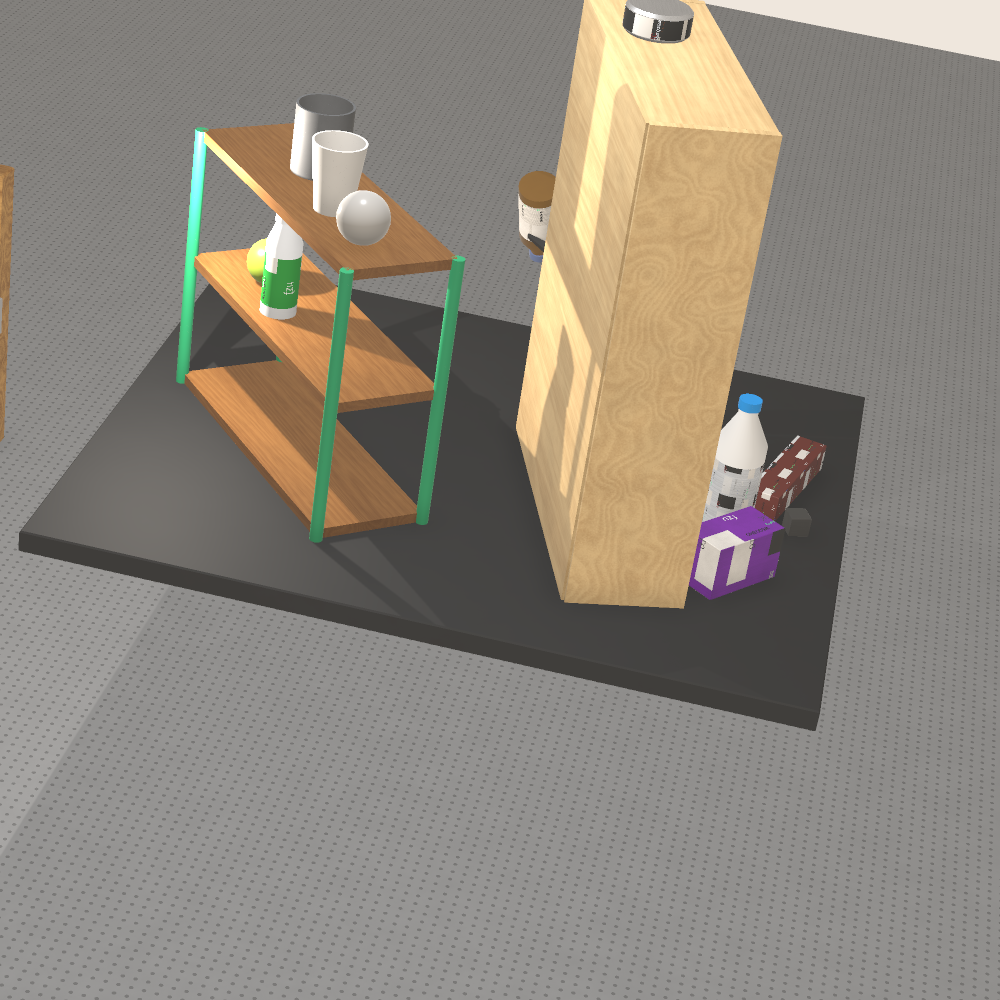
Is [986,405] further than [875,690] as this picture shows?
Yes

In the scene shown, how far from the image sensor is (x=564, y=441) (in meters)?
3.033

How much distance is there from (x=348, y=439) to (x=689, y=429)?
0.566 meters

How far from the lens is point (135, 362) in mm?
4958

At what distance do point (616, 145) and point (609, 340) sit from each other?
231 mm

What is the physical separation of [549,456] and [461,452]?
20.5cm

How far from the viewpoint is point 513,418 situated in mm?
3399

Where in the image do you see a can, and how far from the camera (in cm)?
[658, 20], 290.7 cm

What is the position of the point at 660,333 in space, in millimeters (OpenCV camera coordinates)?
(189, -196, 2815)

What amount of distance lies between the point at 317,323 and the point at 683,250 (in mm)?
586

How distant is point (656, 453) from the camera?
2.899 m

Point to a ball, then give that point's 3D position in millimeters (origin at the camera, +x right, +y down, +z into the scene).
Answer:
(363, 218), at (-164, -339, 2880)

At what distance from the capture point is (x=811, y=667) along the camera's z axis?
2.944 meters

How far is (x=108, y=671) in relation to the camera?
3999 millimetres

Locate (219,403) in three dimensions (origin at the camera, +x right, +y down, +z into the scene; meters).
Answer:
(-0.385, -0.132, 3.288)

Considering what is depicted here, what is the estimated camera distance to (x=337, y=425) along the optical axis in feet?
10.763

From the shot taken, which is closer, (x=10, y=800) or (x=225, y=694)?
(x=10, y=800)

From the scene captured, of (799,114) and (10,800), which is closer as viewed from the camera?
(10,800)

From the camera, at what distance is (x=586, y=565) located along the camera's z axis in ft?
9.744
